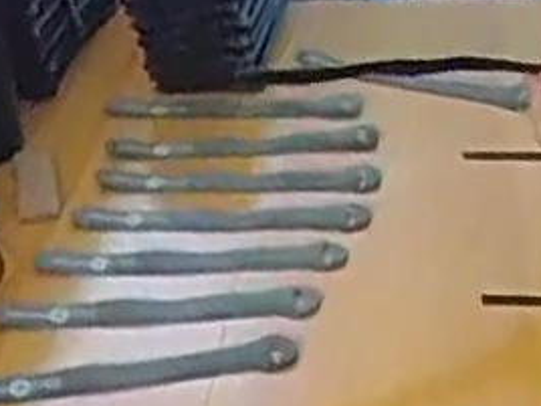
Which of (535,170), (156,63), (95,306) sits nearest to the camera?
(95,306)

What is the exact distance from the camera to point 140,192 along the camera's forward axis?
2.753 ft

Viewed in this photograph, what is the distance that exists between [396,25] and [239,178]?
0.24 metres

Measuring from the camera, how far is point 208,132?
909 millimetres

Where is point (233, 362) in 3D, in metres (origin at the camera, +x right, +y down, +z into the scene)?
(-0.022, 0.091, 0.686)

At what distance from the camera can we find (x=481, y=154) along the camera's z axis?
85.6 cm

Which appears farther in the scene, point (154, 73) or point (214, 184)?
point (154, 73)

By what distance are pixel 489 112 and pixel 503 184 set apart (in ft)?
0.23

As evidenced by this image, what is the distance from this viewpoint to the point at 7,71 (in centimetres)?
86.2

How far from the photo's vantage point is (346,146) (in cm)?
88.0

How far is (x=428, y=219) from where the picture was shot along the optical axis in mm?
812

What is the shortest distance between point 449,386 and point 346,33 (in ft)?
1.18

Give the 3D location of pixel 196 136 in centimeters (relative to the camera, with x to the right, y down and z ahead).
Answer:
(-5.6, -5.0, 89.8)

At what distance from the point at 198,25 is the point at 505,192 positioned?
268 mm

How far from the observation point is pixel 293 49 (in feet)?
3.38

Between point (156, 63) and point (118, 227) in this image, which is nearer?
point (118, 227)

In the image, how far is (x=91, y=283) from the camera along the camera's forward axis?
75.9 centimetres

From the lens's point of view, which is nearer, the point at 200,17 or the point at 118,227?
the point at 118,227

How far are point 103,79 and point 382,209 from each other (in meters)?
0.26

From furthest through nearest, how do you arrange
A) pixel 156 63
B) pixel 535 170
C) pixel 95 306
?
pixel 156 63
pixel 535 170
pixel 95 306

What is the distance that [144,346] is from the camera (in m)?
0.71

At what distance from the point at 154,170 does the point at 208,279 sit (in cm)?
13.9

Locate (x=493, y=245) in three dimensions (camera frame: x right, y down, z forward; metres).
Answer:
(0.148, 0.028, 0.812)
